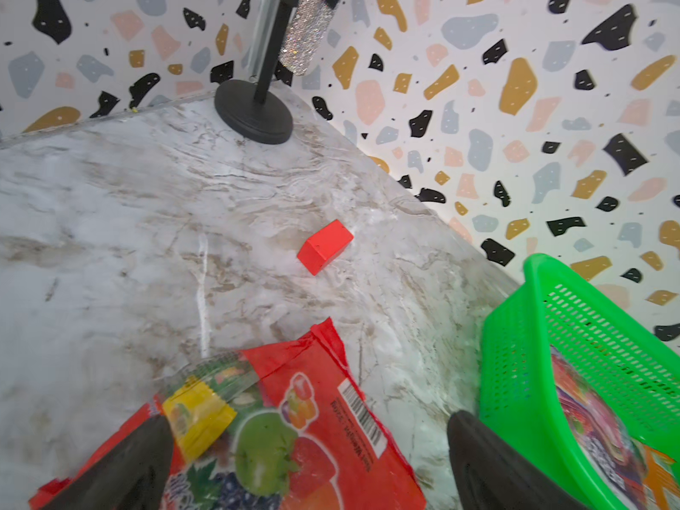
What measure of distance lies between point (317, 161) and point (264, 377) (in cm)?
31.9

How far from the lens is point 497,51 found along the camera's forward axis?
40.4 centimetres

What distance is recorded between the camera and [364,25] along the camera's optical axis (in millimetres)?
429

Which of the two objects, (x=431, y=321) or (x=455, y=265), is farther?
(x=455, y=265)

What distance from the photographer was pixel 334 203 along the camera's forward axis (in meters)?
0.38

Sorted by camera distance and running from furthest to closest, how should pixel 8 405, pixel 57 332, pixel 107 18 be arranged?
pixel 107 18 → pixel 57 332 → pixel 8 405

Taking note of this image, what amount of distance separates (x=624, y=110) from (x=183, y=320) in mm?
543

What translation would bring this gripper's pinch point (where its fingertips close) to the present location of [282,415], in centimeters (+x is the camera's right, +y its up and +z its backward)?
(-2.2, -3.0, -6.2)

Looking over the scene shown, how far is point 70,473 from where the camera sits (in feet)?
0.43

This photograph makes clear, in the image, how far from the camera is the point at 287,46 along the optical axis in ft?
1.13

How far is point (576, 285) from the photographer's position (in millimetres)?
370

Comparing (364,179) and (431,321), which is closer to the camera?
(431,321)

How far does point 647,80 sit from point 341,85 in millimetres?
372

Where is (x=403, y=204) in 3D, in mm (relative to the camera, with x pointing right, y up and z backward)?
(98, 74, -471)

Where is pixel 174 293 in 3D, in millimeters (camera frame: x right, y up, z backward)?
(-129, -28, -208)

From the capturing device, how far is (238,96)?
36.9 centimetres

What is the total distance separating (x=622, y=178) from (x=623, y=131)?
0.06 m

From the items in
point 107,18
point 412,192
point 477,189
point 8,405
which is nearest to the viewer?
point 8,405

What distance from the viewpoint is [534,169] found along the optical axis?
45.6 cm

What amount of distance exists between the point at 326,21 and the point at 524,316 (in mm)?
359

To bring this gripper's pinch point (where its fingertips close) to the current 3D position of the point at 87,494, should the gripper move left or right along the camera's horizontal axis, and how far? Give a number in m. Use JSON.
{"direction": "left", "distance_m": 0.044}

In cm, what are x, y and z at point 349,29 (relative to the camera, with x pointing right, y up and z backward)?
(1.1, 31.0, -43.7)

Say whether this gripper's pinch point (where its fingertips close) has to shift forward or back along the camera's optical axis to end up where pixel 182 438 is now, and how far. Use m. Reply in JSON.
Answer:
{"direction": "forward", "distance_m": 0.034}

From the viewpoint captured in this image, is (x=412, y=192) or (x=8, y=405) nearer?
(x=8, y=405)

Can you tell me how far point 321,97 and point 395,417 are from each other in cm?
46.4

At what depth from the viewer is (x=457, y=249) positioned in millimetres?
476

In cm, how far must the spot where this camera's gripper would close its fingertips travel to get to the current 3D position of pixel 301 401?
7.8
